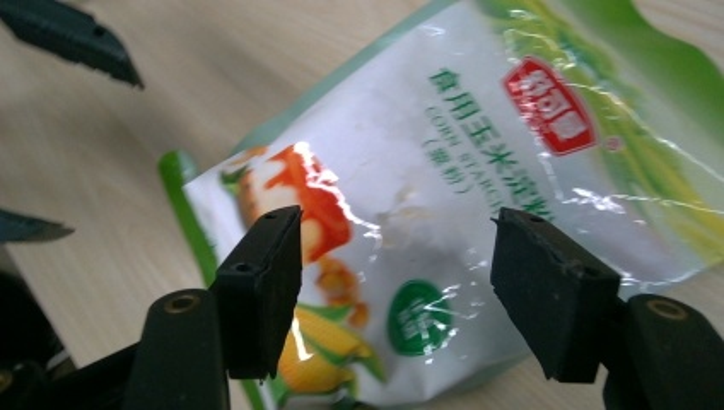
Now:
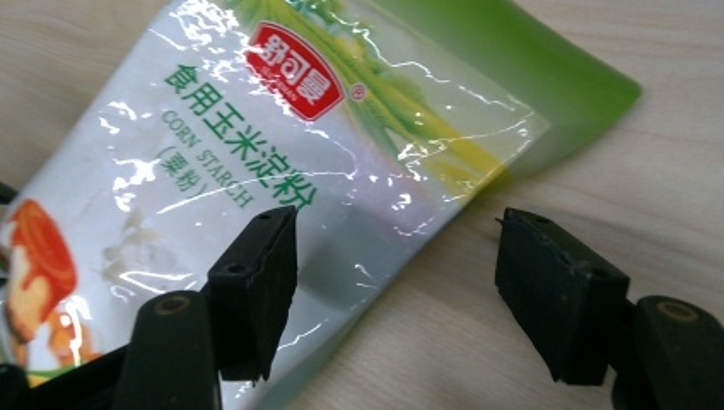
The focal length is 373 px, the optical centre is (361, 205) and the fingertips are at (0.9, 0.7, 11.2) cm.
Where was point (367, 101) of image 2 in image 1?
[620, 154]
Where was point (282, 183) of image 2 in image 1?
[528, 205]
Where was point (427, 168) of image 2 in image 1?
[671, 227]
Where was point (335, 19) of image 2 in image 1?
[606, 77]
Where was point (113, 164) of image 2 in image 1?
[383, 140]
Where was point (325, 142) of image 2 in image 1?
[569, 177]
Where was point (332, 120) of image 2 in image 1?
[579, 160]
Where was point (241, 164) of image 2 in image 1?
[497, 177]
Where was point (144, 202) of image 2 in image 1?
[413, 183]
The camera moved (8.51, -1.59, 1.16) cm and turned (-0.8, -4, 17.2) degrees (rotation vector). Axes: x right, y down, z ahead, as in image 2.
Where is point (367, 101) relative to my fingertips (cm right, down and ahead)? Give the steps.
In image 1: (620, 154)
Lens distortion: small
Corrected for the turn = (620, 154) rotated by (0.8, 4, -17.2) degrees = (632, 64)
Disparity in x = 632 - 367 = 265 px
Pixels from centre = 632 - 361 = 271 px
Depth = (focal length · move right - pixels from centre · move ahead) / disparity = (373 · 8.51 - 271 · 1.16) / 265 = (3174.23 - 314.36) / 265 = 2859.87 / 265 = 10.8 cm
Right of the camera = (x - centre x) · depth / focal length = (367 - 361) · 10.8 / 373 = 0.2 cm
Down from the camera = (y - centre y) · depth / focal length = (101 - 205) · 10.8 / 373 = -3.0 cm
Offset = (right, down, depth) - fingertips = (0.2, -3.0, 10.8) - (0.9, 0.7, 11.2) = (-0.7, -3.7, -0.4) cm
Between the fingers? no
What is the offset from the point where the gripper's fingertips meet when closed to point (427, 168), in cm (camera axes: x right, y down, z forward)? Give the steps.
In image 1: (671, 227)
Lens distortion: small
Corrected for the turn = (671, 227) rotated by (0.8, 4, -17.2) degrees = (709, 120)
Disparity in x = 709 - 427 = 282 px
Pixels from centre = 709 - 361 = 348 px
Depth = (focal length · move right - pixels from centre · move ahead) / disparity = (373 · 8.51 - 348 · 1.16) / 282 = (3174.23 - 403.68) / 282 = 2770.55 / 282 = 9.8 cm
Right of the camera = (x - centre x) · depth / focal length = (427 - 361) · 9.8 / 373 = 1.7 cm
Down from the camera = (y - centre y) · depth / focal length = (168 - 205) · 9.8 / 373 = -1.0 cm
Offset = (right, down, depth) - fingertips = (1.7, -1.0, 9.8) - (0.9, 0.7, 11.2) = (0.8, -1.7, -1.4) cm
Between the fingers? no
